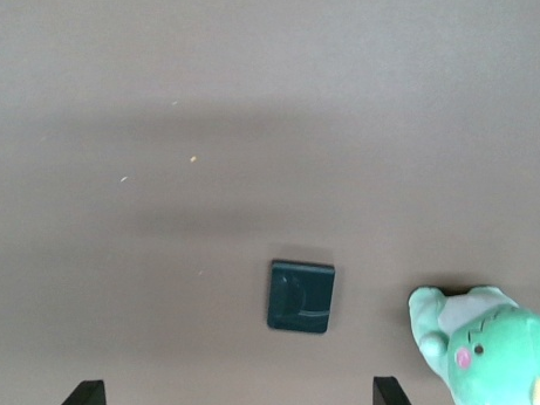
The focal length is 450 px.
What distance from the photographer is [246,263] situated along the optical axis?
0.524 metres

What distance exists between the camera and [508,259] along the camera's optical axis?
498mm

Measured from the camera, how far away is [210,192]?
0.505 meters

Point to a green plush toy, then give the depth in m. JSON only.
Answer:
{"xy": [501, 366], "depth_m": 0.352}

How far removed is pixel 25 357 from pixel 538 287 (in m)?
0.636

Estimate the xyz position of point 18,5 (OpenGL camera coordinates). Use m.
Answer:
(-0.259, 0.203, -0.471)

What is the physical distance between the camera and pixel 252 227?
1.680 feet

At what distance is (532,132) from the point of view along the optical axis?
1.519 feet

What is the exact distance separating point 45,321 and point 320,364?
35.0cm

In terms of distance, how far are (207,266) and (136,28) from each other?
0.875 ft

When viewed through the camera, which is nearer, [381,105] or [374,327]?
[381,105]

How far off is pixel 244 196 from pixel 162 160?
9.8cm

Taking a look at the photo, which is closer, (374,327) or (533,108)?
(533,108)

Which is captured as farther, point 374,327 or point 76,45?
point 374,327

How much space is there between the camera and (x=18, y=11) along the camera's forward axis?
1.549 feet

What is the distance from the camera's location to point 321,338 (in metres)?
0.541

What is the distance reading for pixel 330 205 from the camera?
1.635ft

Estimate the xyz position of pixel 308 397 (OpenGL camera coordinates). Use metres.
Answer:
(0.049, -0.247, -0.563)
